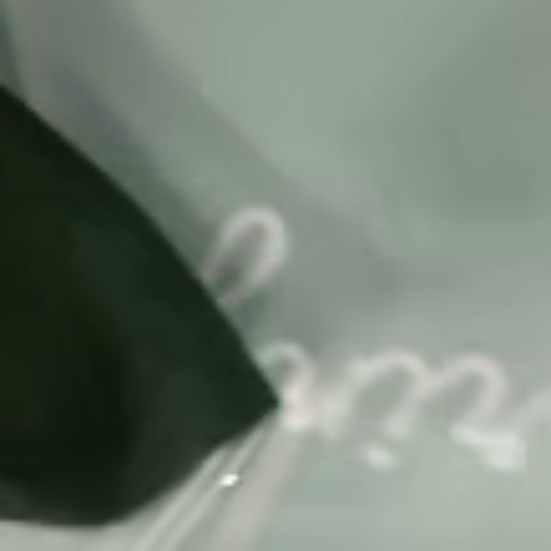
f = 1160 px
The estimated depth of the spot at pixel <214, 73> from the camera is 19.0 cm.
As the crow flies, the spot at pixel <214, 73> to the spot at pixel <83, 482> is 9.8 cm.
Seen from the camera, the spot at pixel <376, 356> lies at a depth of 20.2 cm.
